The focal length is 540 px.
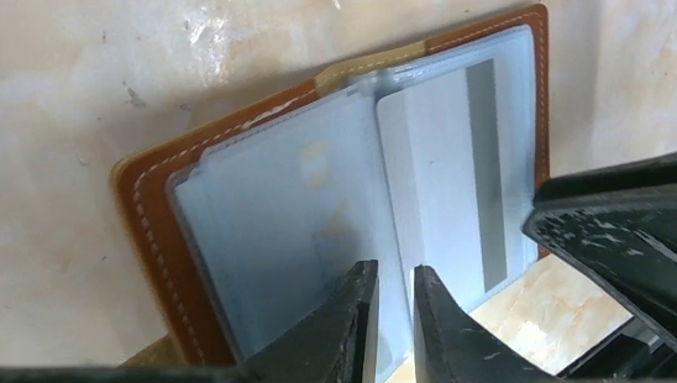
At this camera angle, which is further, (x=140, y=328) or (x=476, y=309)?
(x=476, y=309)

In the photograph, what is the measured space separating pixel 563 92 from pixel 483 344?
155 mm

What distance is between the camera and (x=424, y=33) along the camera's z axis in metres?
0.165

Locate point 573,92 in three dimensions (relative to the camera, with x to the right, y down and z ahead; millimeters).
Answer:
(97, -41, 213)

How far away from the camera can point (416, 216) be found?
0.165 m

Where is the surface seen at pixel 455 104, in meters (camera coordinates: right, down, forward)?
(0.036, -0.027, 0.164)

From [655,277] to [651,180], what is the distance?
0.033 metres

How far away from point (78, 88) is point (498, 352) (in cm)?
10.1

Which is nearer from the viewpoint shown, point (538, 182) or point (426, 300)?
point (426, 300)

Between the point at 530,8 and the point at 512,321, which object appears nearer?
the point at 530,8

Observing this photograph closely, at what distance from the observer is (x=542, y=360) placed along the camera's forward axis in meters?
0.254

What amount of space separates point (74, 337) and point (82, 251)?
2.2cm

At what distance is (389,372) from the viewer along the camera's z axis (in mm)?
176

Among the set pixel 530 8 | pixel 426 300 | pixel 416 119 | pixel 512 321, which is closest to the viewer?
pixel 426 300

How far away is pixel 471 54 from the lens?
163 mm

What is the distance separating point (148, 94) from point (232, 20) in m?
0.027

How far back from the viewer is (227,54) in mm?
135

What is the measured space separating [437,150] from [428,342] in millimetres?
84

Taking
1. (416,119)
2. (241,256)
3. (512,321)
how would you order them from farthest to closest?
(512,321) > (416,119) > (241,256)

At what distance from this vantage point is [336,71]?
147 millimetres

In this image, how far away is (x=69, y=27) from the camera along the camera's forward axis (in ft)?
0.381

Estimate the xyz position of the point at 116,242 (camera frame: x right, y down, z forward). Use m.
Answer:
(-0.052, 0.012, 0.132)

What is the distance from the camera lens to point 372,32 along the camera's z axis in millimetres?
155
